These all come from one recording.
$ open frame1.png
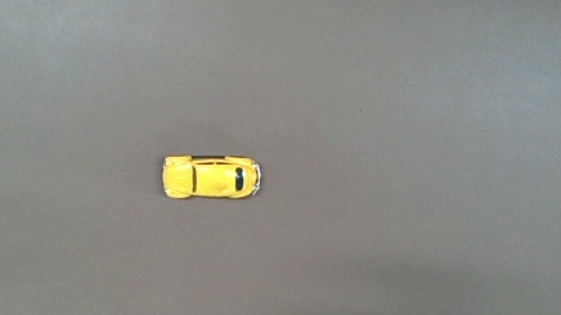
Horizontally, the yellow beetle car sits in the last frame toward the left.
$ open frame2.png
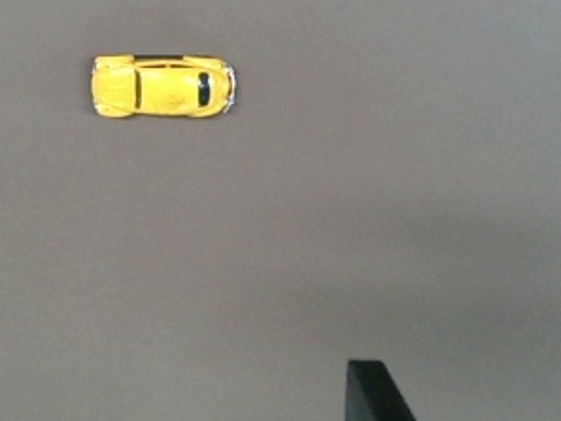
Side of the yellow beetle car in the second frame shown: left.
